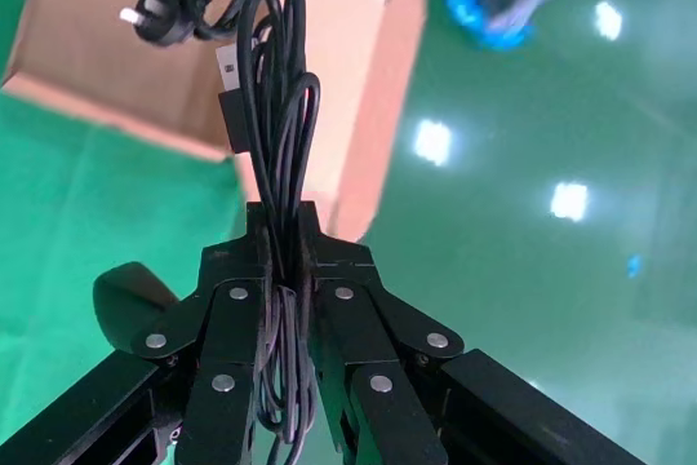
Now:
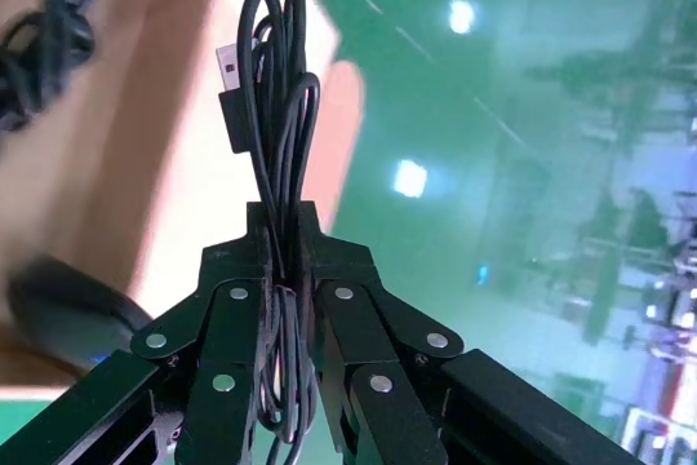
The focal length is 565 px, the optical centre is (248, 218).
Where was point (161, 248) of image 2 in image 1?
hidden
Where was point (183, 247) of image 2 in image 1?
hidden
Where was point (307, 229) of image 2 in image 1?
on the gripper
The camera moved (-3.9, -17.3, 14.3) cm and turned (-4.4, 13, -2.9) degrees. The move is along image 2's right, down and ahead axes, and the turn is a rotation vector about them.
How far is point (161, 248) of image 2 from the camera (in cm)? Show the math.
Match in image 1: hidden, so can't triangulate
Depth by eye ~ 32.7 cm
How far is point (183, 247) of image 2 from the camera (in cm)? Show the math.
Match in image 1: hidden, so can't triangulate
Depth by eye ~ 34.6 cm
